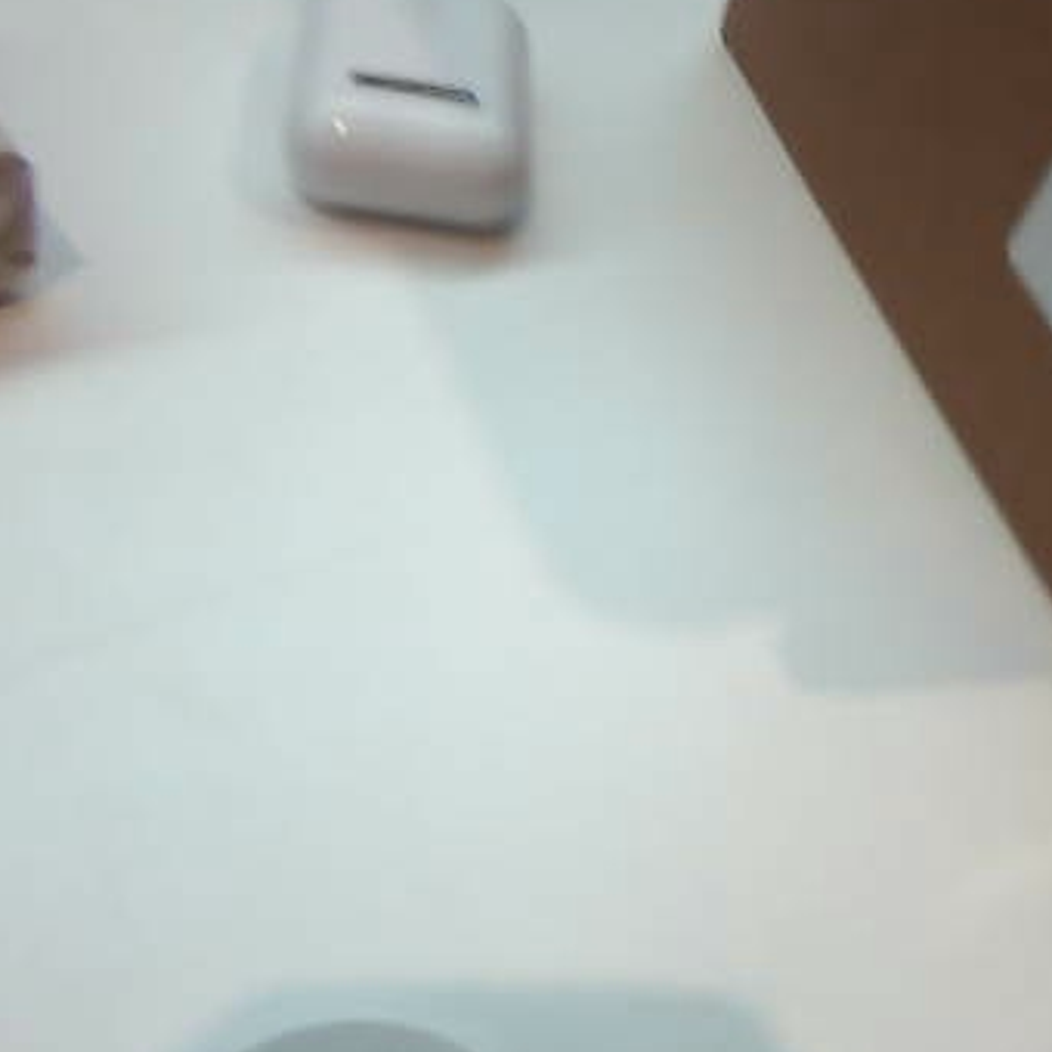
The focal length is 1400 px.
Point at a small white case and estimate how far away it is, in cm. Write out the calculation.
Pixel: (406, 122)
Edges: (295, 82), (528, 114)
Apparent span = √((528 - 295)² + (114 - 82)²) = 235 px
Actual span ≈ 3.9 cm
Distance from the camera = focal length · actual span / apparent span = 1400 · 3.9 / 235 = 23.2 cm
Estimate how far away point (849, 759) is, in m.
0.220
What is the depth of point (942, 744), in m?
0.226
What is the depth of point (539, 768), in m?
0.206
